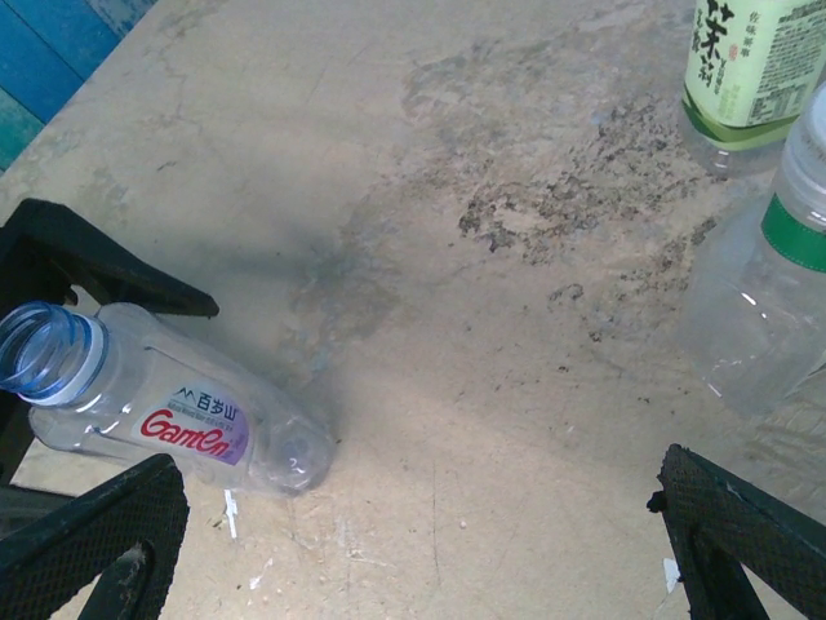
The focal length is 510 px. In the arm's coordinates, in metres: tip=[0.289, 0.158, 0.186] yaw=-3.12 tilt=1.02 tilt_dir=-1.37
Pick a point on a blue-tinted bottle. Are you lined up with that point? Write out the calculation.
Blue-tinted bottle: pixel (169, 416)
Going straight down, the gripper lands at: (529, 547)
Offset right in the picture ≈ -0.114 m
Offset up in the picture ≈ 0.039 m
Picture right, in the arm's axes = (cos(yaw), sin(yaw)) = (cos(-3.12), sin(-3.12)) = (-1.000, -0.022)
Picture up, in the arm's axes = (-sin(yaw), cos(yaw)) = (0.022, -1.000)
Move = offset right * picture right + offset up * picture up = -0.114 * (-1.000, -0.022) + 0.039 * (0.022, -1.000) = (0.115, -0.036) m
Target = tip + move = (0.289, 0.158) + (0.115, -0.036) = (0.404, 0.122) m
Length of the move = sqrt(0.115^2 + (-0.036)^2) = 0.121 m
Lined up (within 0.02 m)? 0.121 >= 0.02, so no
